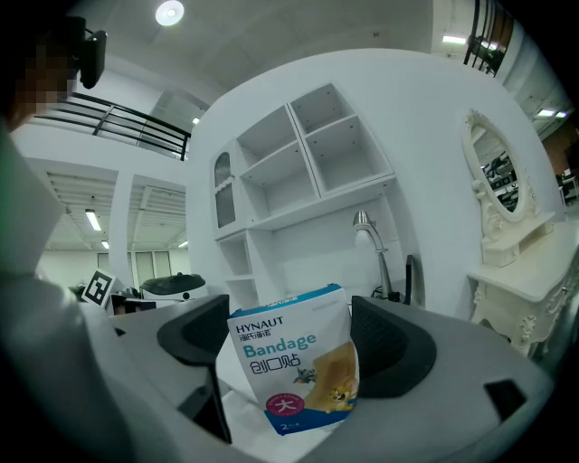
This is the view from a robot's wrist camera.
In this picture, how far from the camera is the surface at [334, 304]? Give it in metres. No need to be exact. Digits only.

0.08

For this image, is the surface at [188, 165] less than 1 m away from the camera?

no

